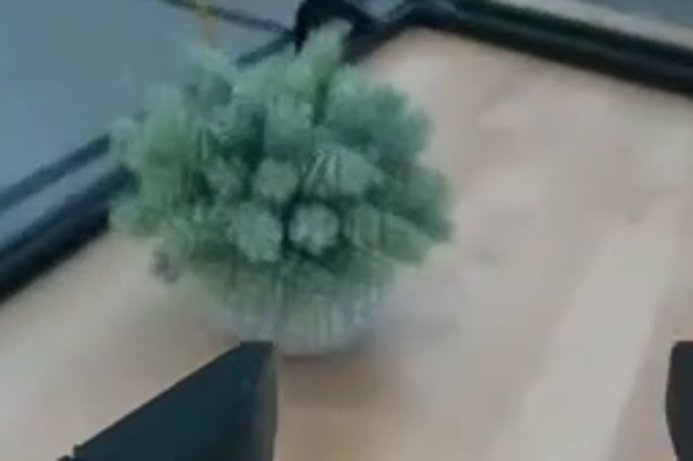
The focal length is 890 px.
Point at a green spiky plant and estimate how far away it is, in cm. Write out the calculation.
Location: (287, 203)
Opposite edges: (182, 90), (389, 287)
Size in pixels = √((389 − 182)² + (287 − 90)²) = 286 px
True size ≈ 12.3 cm
Distance = focal length × true size ÷ size in pixels = 890 × 12.3 ÷ 286 = 38.3 cm
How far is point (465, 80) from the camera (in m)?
0.71
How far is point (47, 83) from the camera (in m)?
2.28
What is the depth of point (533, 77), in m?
0.73
